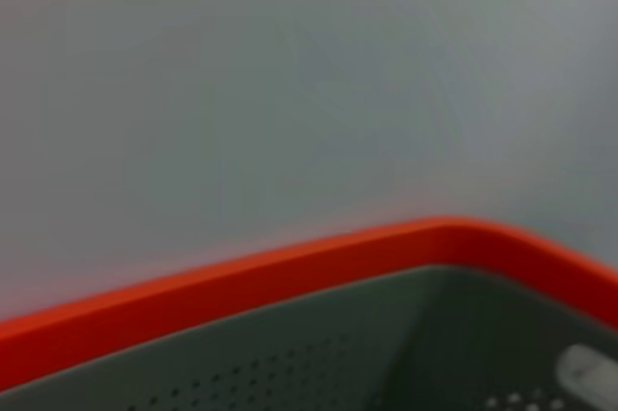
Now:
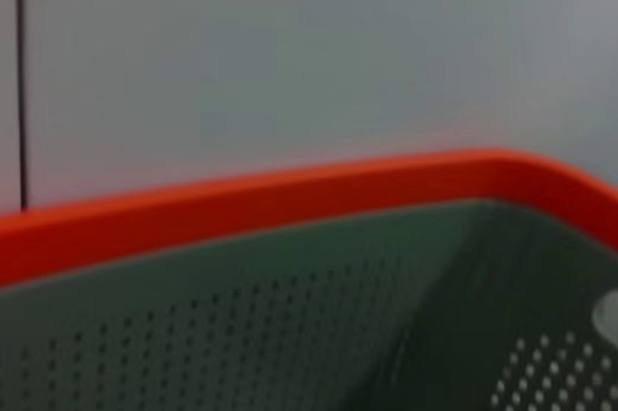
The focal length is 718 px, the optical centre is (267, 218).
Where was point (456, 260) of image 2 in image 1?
[419, 324]
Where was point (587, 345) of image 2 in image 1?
[557, 400]
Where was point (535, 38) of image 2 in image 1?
[470, 103]
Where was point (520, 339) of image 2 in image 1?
[491, 398]
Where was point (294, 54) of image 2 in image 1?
[231, 149]
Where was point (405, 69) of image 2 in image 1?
[344, 148]
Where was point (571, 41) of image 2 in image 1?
[506, 102]
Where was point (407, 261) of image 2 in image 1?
[369, 331]
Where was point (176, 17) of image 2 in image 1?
[106, 129]
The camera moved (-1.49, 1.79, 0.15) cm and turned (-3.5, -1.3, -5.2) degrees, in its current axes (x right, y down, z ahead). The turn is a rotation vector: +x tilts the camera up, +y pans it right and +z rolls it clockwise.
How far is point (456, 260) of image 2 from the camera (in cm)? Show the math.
Same point in image 1: (419, 324)
Lens distortion: small
Corrected for the turn = (419, 324) rotated by (3.5, 1.3, 5.2) degrees = (427, 294)
Shift in y = 294 - 260 = 34 px
Pixels from centre = 294 - 218 = 76 px
Depth = (focal length * move down - pixels from centre * move ahead) / shift = (718 * 1.79 - 76 * 0.15) / 34 = (1285.22 - 11.4) / 34 = 1273.82 / 34 = 37.5 cm
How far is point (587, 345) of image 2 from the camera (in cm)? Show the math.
Same point in image 1: (557, 400)
Lens distortion: small
Corrected for the turn = (557, 400) rotated by (3.5, 1.3, 5.2) degrees = (556, 381)
Shift in y = 381 - 345 = 36 px
Pixels from centre = 381 - 218 = 163 px
Depth = (focal length * move down - pixels from centre * move ahead) / shift = (718 * 1.79 - 163 * 0.15) / 36 = (1285.22 - 24.45) / 36 = 1260.77 / 36 = 35.0 cm
